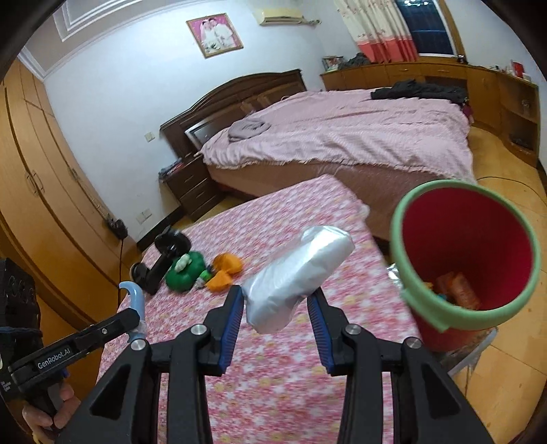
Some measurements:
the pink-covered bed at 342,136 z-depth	77 cm
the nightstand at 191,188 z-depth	183 cm
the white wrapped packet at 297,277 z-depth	10 cm
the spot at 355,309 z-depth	22 cm
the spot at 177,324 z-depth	30 cm
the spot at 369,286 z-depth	23 cm
